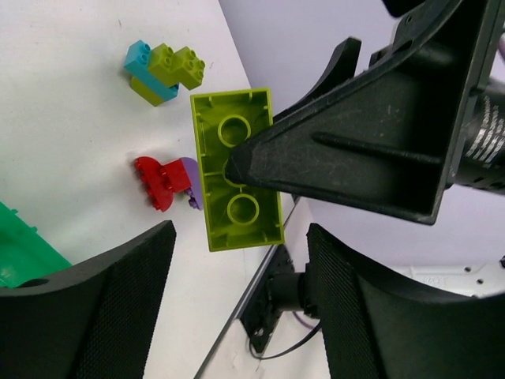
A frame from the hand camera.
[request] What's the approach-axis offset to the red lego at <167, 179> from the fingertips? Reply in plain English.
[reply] Around 0.134 m to go.
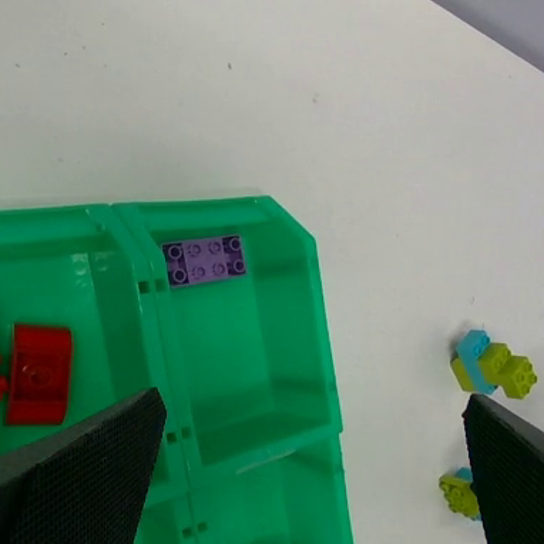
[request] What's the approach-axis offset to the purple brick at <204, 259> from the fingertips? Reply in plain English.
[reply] Around 0.214 m to go.
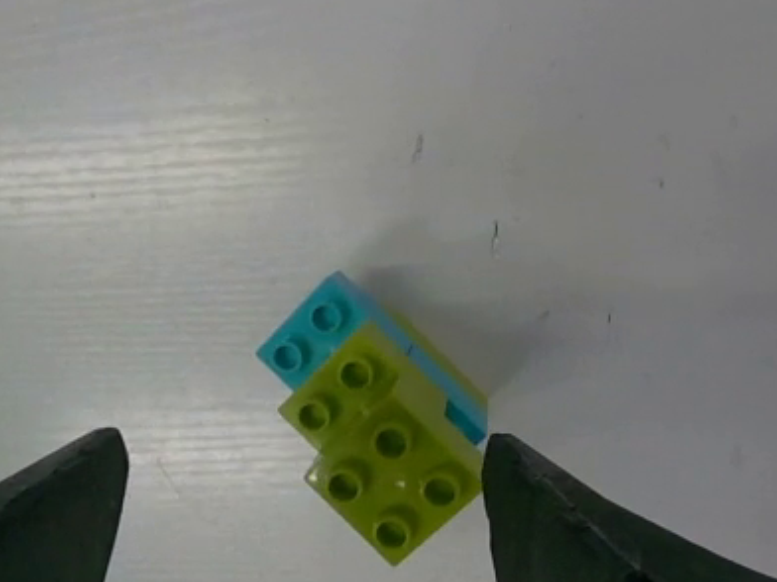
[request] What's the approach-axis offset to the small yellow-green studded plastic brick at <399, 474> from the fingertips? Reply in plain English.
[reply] Around 0.014 m to go.
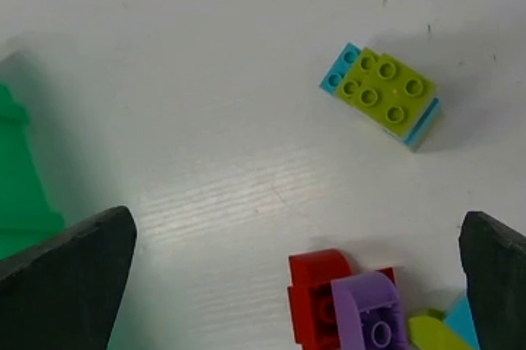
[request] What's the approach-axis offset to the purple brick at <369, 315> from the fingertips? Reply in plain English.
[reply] Around 0.048 m to go.
